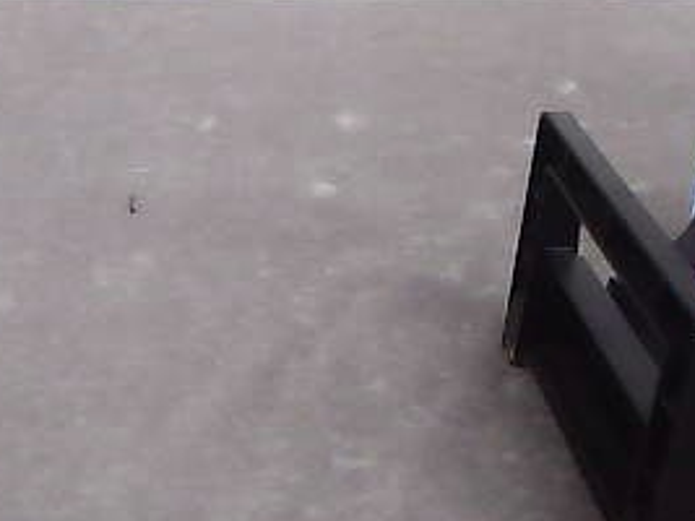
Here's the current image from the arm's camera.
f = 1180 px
**Depth estimate for the spot at pixel (170, 147), please. Round it.**
About 51 cm.

**Range to the spot at pixel (68, 363)? Round it.**
About 36 cm.

**what depth is the spot at pixel (462, 368) at
Round it.**
About 37 cm.

**Depth estimate for the spot at pixel (264, 285), please. Round it.**
About 41 cm.

**Quick check: how far is the spot at pixel (32, 397) from the spot at pixel (170, 147)? Round it.**
About 19 cm.

